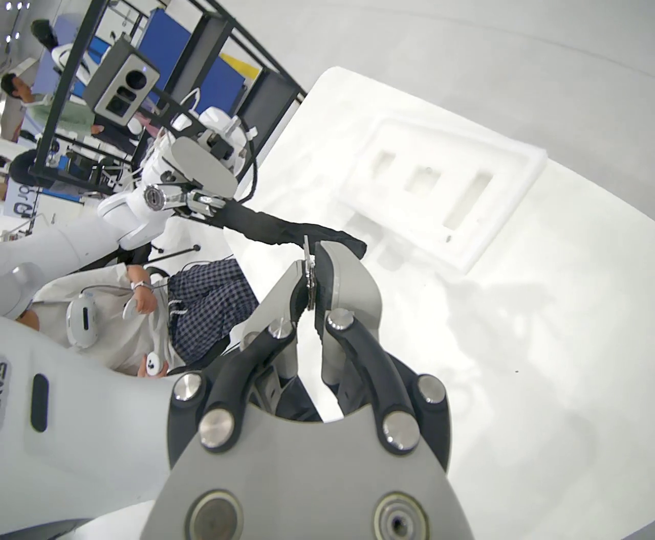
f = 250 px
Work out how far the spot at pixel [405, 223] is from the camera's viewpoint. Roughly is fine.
43cm
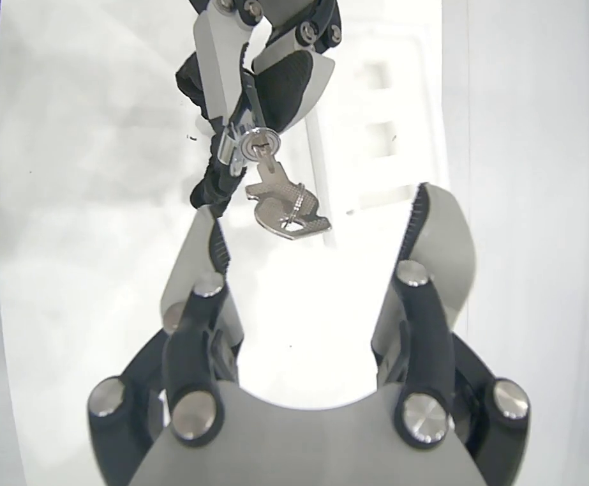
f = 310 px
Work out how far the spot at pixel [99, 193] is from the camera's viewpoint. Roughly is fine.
37cm
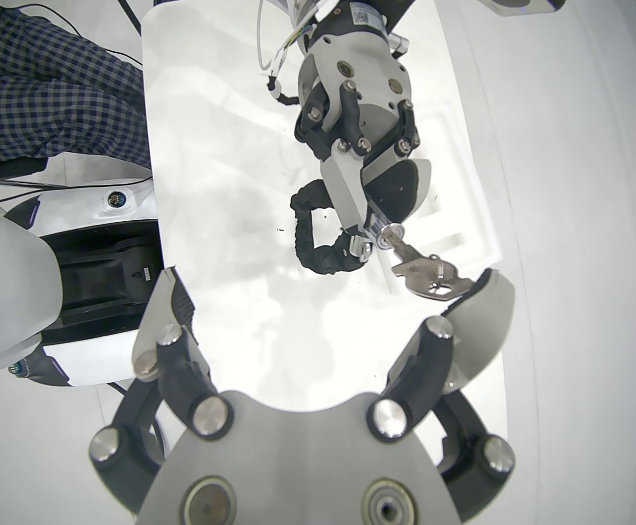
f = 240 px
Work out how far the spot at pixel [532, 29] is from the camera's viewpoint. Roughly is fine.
115cm
